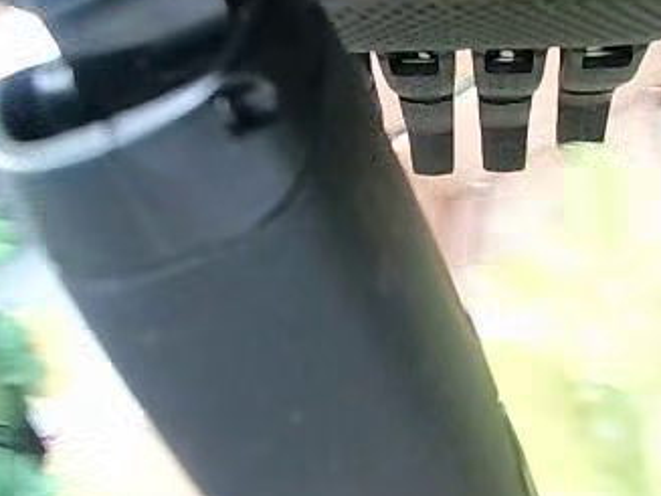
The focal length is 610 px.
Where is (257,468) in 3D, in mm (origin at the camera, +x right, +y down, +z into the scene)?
(-7, 23, 67)

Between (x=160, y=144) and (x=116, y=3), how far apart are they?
0.01 meters

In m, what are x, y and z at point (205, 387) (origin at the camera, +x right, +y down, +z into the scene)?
(-0.012, 0.013, 0.062)

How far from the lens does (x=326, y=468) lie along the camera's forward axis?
6.8 centimetres

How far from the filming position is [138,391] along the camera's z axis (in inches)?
2.54

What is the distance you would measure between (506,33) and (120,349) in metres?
0.06

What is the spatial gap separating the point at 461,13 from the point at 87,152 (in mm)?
41

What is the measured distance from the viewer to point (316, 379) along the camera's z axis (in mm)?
62

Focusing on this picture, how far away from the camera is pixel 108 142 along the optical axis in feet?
0.17

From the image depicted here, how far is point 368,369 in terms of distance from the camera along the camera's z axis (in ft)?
0.21

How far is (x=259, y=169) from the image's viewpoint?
0.05 m

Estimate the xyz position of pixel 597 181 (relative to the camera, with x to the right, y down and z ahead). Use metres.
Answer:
(0.066, -0.017, 0.142)

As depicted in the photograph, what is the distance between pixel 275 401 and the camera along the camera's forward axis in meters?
0.06

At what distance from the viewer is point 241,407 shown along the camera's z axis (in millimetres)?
64

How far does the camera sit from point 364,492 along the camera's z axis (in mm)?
70
